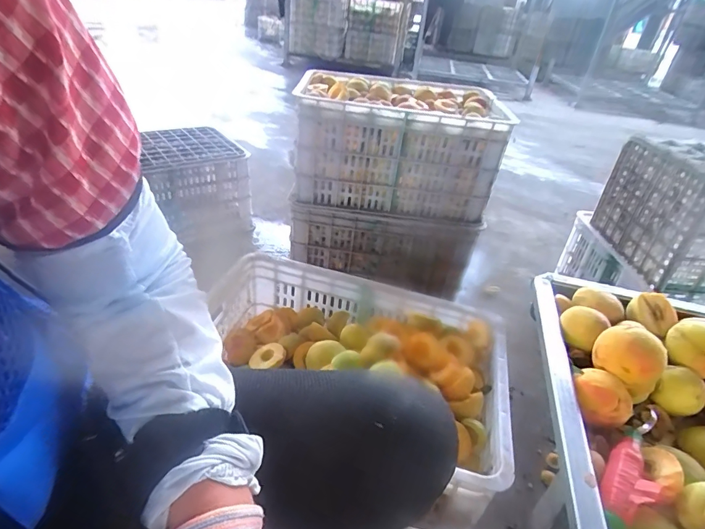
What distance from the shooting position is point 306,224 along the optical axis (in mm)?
1134

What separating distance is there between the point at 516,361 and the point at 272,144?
1924 millimetres

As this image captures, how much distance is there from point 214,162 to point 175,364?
1211mm

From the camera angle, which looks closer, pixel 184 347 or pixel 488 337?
pixel 184 347

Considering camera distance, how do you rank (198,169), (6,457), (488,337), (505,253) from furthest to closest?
(505,253), (198,169), (488,337), (6,457)

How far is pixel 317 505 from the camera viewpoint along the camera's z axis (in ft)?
1.189

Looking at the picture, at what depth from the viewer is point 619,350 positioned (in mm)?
421

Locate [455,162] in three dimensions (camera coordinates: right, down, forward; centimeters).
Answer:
(26.0, -25.6, 104.9)

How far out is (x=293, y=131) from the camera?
2.408m

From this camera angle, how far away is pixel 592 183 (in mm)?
2278

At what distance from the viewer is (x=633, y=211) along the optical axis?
1078 millimetres

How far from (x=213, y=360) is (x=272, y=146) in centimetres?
229.9

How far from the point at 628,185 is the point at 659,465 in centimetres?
93.1

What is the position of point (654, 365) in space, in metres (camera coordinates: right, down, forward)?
(0.290, 0.097, 0.403)

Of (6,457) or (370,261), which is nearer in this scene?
(6,457)

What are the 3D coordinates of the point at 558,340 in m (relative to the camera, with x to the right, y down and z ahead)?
(0.236, 0.087, 0.479)

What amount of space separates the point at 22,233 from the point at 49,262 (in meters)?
0.057

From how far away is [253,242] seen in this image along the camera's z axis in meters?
1.540

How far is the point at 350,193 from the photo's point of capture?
1100 mm

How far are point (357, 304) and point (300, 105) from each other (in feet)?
1.612

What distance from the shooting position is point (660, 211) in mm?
984

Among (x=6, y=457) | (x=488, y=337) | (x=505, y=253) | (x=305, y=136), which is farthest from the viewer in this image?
(x=505, y=253)

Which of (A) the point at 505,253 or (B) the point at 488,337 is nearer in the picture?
(B) the point at 488,337
